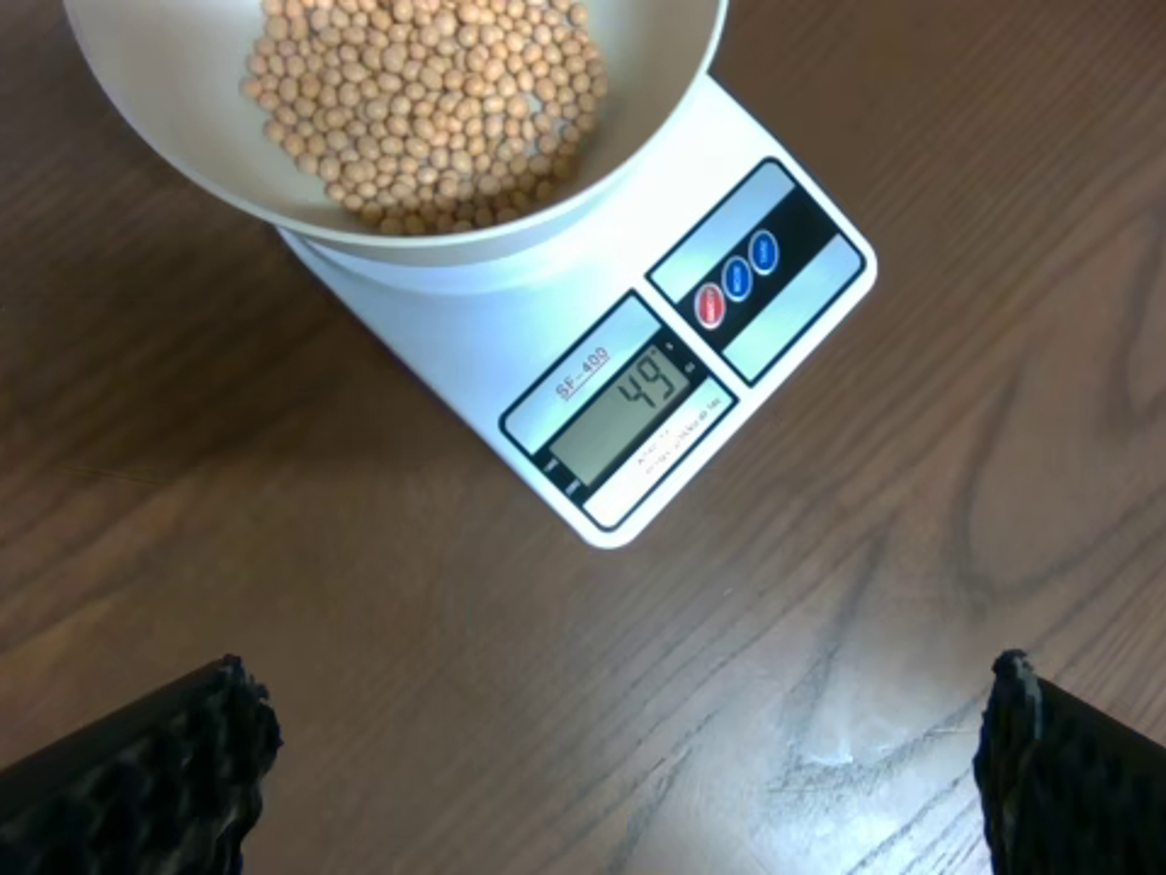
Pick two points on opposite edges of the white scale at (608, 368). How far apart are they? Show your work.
Real span ~ 14.9 cm
Edge pixels: (445, 398), (737, 105)
Span in the image = sqrt((737 - 445)**2 + (398 - 105)**2) = 414 px
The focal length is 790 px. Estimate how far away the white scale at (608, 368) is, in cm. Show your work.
Depth = focal length * real span / span in the image = 790 * 14.9 / 414 = 28.4 cm
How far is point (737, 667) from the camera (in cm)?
28.5
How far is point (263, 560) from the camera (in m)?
0.27
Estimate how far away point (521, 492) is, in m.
0.28
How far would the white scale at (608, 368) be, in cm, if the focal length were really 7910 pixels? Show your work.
Depth = focal length * real span / span in the image = 7910 * 14.9 / 414 = 284.7 cm
